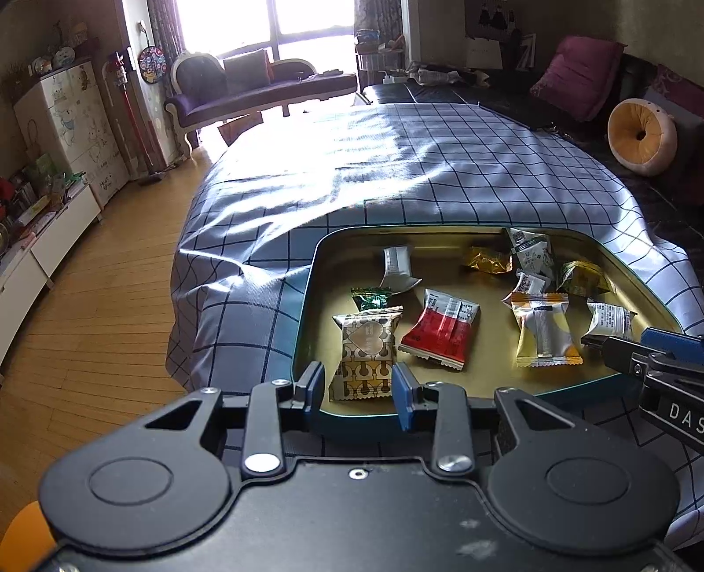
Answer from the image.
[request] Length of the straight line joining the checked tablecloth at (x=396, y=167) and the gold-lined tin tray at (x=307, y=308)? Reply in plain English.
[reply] Around 27.8 centimeters, point to point.
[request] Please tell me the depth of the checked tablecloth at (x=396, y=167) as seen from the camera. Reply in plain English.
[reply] Depth: 43.6 centimeters.
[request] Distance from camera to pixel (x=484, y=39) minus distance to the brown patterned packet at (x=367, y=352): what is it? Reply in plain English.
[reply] Pixel (x=484, y=39) sits 159.2 centimeters further back.
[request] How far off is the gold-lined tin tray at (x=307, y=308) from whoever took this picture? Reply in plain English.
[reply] 24.7 centimeters.
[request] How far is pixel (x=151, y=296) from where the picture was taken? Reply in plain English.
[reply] 121.4 centimeters from the camera.
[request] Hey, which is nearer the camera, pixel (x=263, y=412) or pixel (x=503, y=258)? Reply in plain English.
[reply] Should be pixel (x=263, y=412).
